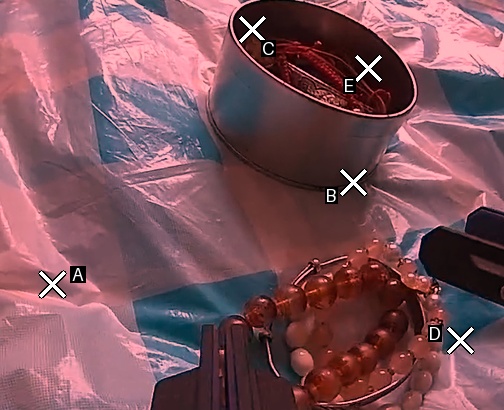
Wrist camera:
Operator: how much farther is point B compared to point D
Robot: 5.3 centimeters
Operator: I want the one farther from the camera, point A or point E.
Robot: Point E
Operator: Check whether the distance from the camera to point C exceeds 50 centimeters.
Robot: No
